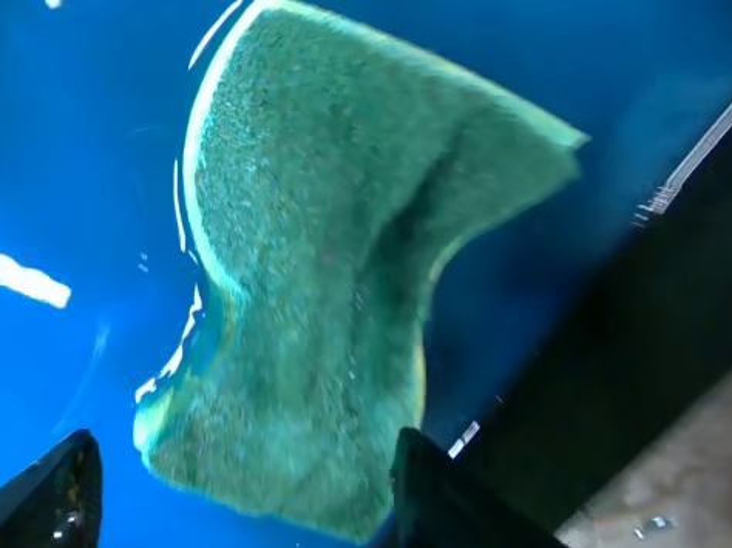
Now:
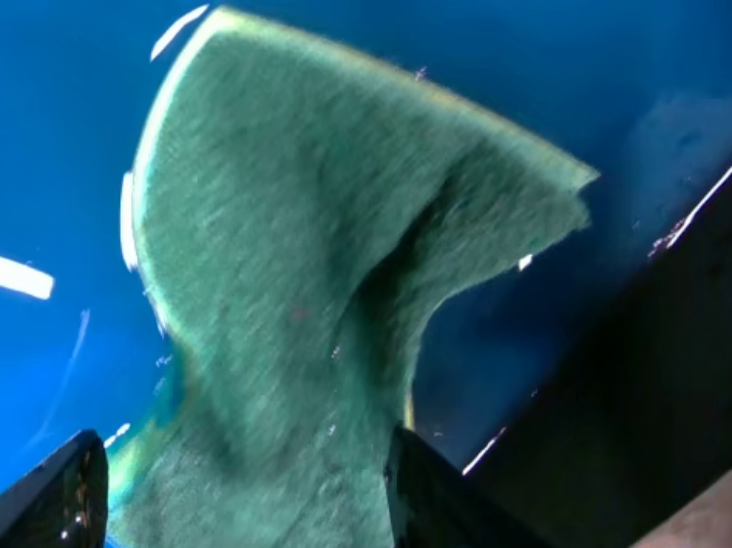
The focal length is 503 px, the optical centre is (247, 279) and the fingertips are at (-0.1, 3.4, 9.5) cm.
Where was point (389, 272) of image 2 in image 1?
[406, 217]
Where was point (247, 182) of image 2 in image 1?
[288, 135]
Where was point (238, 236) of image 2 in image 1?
[278, 183]
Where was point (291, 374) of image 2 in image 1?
[320, 312]
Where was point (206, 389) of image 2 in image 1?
[242, 330]
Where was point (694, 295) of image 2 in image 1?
[680, 253]
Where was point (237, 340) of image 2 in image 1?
[274, 277]
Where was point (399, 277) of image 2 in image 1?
[414, 221]
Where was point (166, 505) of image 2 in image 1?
[203, 442]
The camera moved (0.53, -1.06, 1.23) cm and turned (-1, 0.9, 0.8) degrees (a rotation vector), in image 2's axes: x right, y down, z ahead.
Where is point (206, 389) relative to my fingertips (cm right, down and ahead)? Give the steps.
Match in image 1: (242, 330)
Lens distortion: small
Corrected for the turn = (242, 330) rotated by (1, -0.9, -0.8) degrees = (235, 321)
Disparity in y = 321 - 389 = -68 px
Pixels from centre = 321 - 279 = 42 px
Depth = (focal length · move down - pixels from centre · move ahead) / disparity = (503 · (-1.06) - 42 · 1.23) / (-68) = (-533.18 - 51.66) / (-68) = -584.84 / (-68) = 8.6 cm
Right of the camera = (x - centre x) · depth / focal length = (206 - 247) · 8.6 / 503 = -0.7 cm
Down from the camera = (y - centre y) · depth / focal length = (389 - 279) · 8.6 / 503 = 1.9 cm
From the fingertips = (right, down, depth) - fingertips = (-0.7, 1.9, 8.6) - (-0.1, 3.4, 9.5) = (-0.6, -1.5, -0.9) cm
Would the fingertips close on that exact spot? maybe
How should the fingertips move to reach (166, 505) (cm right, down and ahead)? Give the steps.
Match in image 1: (203, 442)
Lens distortion: small
Corrected for the turn = (203, 442) rotated by (1, -0.9, -0.8) degrees = (198, 433)
Disparity in y = 433 - 505 = -72 px
Pixels from centre = 433 - 279 = 154 px
Depth = (focal length · move down - pixels from centre · move ahead) / disparity = (503 · (-1.06) - 154 · 1.23) / (-72) = (-533.18 - 189.42) / (-72) = -722.6 / (-72) = 10.0 cm
Right of the camera = (x - centre x) · depth / focal length = (166 - 247) · 10.0 / 503 = -1.6 cm
Down from the camera = (y - centre y) · depth / focal length = (505 - 279) · 10.0 / 503 = 4.5 cm
From the fingertips = (right, down, depth) - fingertips = (-1.6, 4.5, 10.0) - (-0.1, 3.4, 9.5) = (-1.5, 1.1, 0.5) cm
Would the fingertips close on that exact spot? maybe
